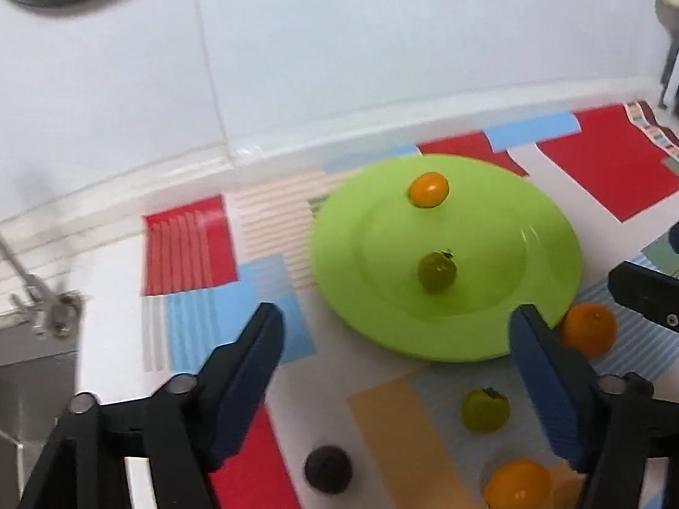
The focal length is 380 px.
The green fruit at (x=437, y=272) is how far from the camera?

roughly 26.9cm

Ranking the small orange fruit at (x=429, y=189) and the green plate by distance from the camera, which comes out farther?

the small orange fruit

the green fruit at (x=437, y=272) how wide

roughly 2.9cm

